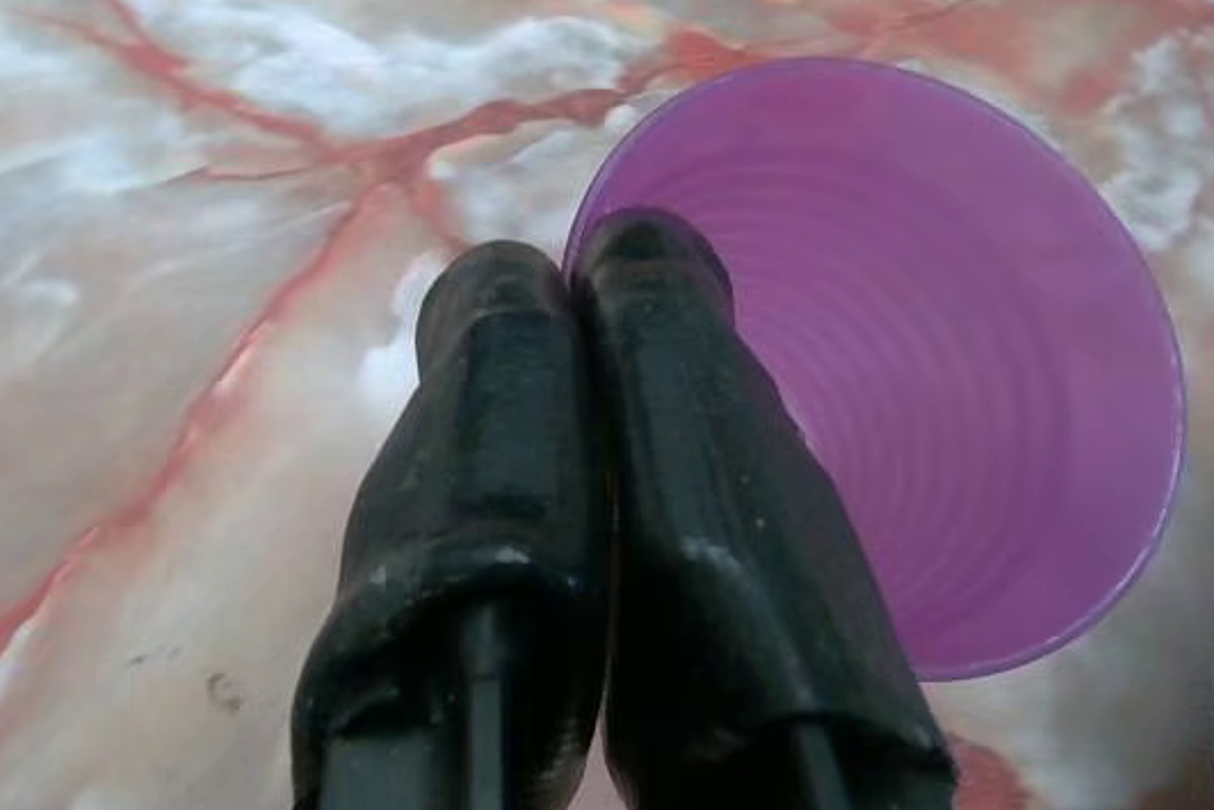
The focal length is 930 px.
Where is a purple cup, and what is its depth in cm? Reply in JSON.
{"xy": [943, 370], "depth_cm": 13.4}
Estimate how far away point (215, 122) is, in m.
0.241
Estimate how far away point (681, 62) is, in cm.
28.4
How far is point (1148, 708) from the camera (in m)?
0.173
